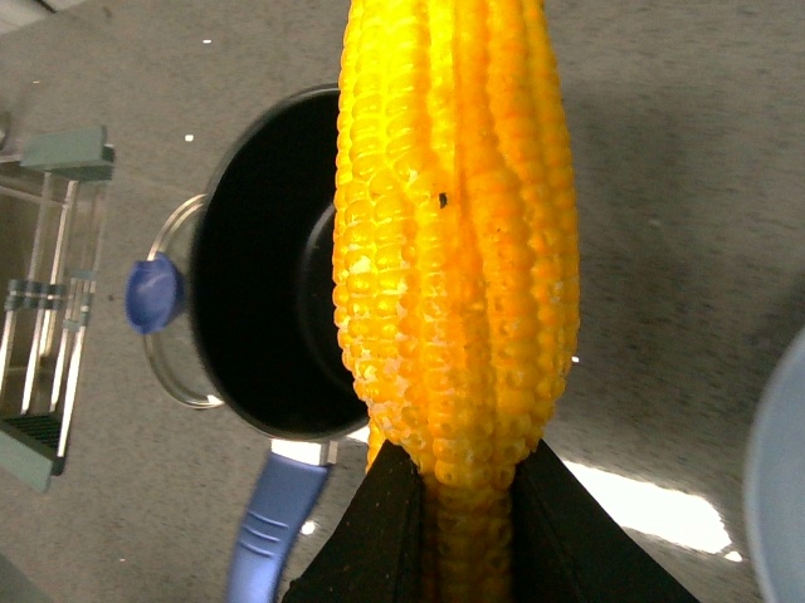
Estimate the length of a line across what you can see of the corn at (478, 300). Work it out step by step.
Actual size ≈ 4.2 cm
Edge pixels: (335, 300), (577, 300)
Size in pixels = 577 − 335 = 242 px
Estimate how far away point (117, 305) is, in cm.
47.7
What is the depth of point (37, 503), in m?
0.53
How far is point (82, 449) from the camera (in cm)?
48.8
